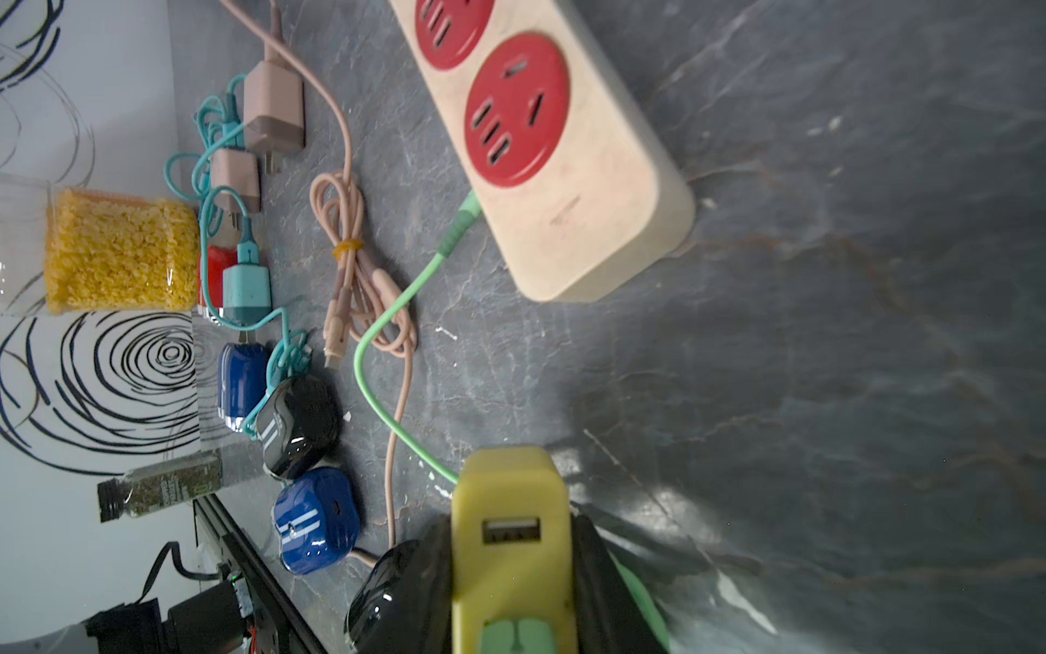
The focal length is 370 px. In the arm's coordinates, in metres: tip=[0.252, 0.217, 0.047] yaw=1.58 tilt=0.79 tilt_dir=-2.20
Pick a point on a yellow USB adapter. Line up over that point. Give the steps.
Yellow USB adapter: pixel (510, 492)
Going straight down, the gripper lands at: (589, 479)
Gap right in the picture ~ 0.011 m, ignoring height (the point only appears left of the landing spot because of the viewpoint)
Gap up in the picture ~ 0.019 m, ignoring height (the point only appears below the landing spot because of the viewpoint)
Picture right, in the arm's axes = (cos(yaw), sin(yaw)) = (cos(1.58), sin(1.58)) = (-0.009, 1.000)
Picture up, in the arm's axes = (-sin(yaw), cos(yaw)) = (-1.000, -0.009)
Move = gap right * picture right + gap up * picture up = 0.011 * (-0.009, 1.000) + 0.019 * (-1.000, -0.009) = (-0.019, 0.011) m
New position = tip + move = (0.252, 0.217) + (-0.019, 0.011) = (0.233, 0.228) m
Length of the move = sqrt((-0.019)**2 + 0.011**2) = 0.022 m
Lined up already (within 0.02 m)? 0.022 >= 0.02, so no
